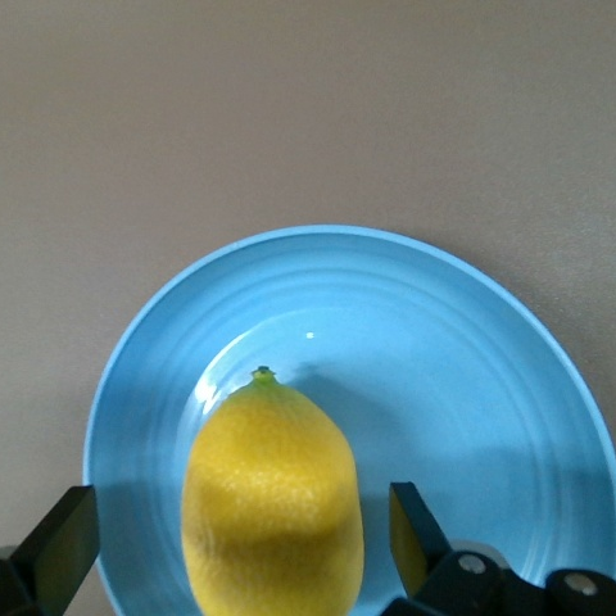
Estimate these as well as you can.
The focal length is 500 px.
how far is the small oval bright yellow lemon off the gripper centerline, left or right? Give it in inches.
0.4 inches right.
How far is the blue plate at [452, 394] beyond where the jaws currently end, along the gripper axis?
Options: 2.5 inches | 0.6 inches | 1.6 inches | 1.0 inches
0.6 inches
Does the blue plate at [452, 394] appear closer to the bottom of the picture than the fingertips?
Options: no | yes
no
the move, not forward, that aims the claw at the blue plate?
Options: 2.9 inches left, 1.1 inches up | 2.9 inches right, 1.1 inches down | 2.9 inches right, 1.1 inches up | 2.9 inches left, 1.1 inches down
2.9 inches right, 1.1 inches up
